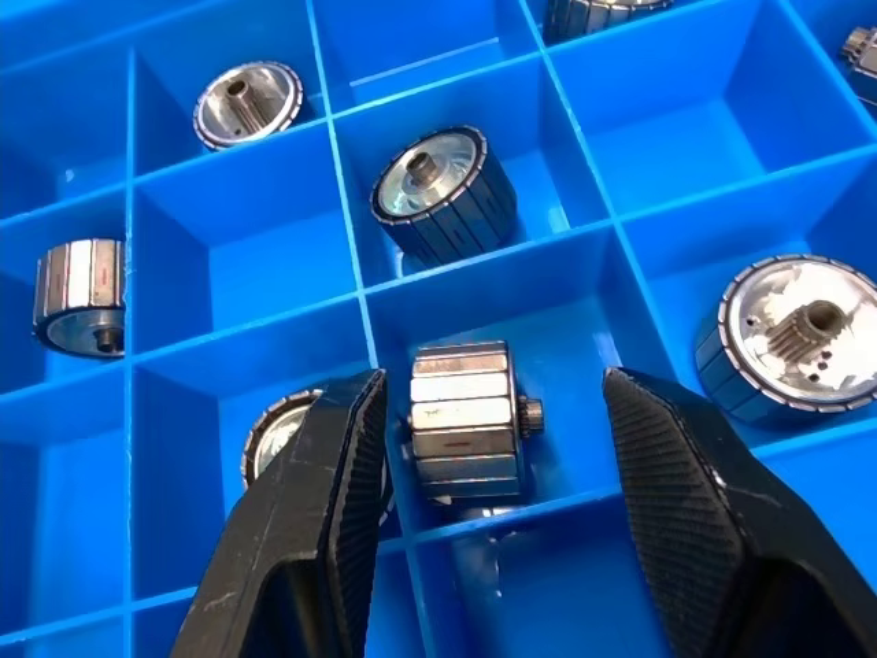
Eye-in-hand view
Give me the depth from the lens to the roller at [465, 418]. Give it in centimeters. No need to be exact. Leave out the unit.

11

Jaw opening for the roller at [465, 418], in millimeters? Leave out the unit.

28

